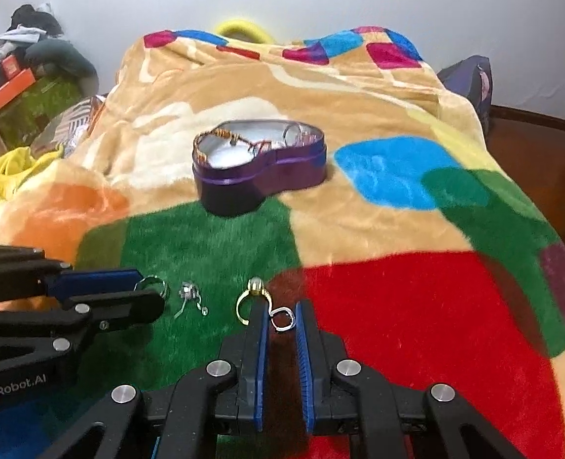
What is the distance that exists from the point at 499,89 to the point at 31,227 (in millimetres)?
1922

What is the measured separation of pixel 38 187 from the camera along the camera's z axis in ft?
0.74

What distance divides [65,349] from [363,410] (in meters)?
0.10

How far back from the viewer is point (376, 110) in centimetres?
30.1

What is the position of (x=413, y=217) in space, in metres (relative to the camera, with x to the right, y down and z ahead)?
(0.083, -0.008, 0.182)

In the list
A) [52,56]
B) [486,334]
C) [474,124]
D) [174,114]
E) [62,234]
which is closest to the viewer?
[486,334]

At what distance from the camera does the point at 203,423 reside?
57 mm

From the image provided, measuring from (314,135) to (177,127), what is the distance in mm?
189

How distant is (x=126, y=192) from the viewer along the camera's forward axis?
24.4cm

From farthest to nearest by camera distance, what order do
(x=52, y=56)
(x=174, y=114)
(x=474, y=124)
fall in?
1. (x=52, y=56)
2. (x=474, y=124)
3. (x=174, y=114)

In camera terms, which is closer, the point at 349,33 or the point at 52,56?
the point at 349,33

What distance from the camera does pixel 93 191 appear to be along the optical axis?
0.24m

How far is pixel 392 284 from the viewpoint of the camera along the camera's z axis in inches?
5.80

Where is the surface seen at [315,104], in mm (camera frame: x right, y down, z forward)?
(38, -142, 325)

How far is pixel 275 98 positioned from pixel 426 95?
0.866ft

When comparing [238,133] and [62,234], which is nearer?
[62,234]

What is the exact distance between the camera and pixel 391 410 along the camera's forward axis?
0.06 m

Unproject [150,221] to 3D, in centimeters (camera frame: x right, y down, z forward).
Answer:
(-9.8, -0.6, 21.3)

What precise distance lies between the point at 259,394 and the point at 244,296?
8.8cm

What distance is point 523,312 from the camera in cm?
12.4

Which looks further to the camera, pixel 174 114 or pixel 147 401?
pixel 174 114

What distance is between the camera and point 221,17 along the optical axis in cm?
119.4

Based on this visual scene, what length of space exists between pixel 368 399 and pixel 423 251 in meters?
0.11
